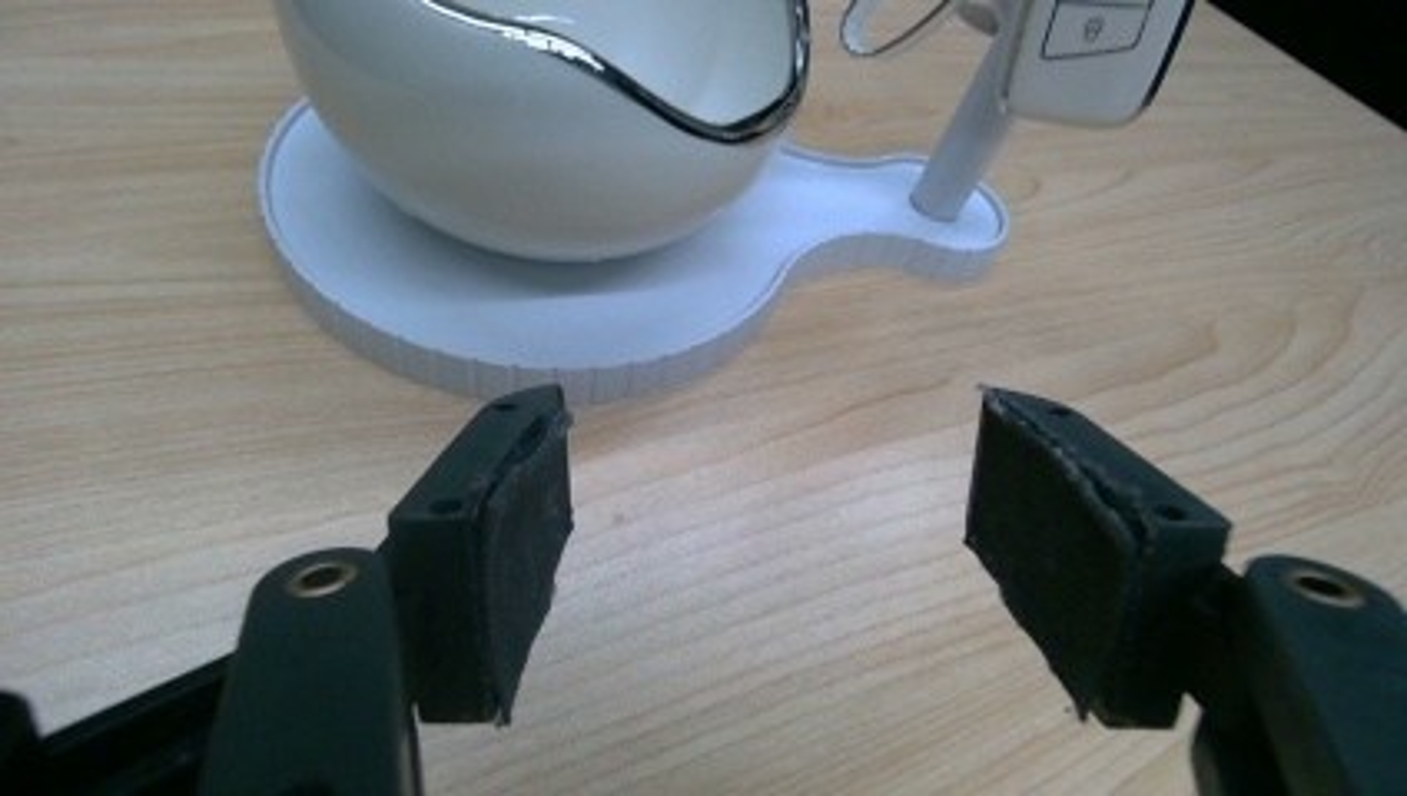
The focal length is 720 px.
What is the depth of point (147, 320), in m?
0.189
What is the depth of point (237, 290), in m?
0.201
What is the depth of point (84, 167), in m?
0.217
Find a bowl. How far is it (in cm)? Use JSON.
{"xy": [559, 124], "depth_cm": 15.0}
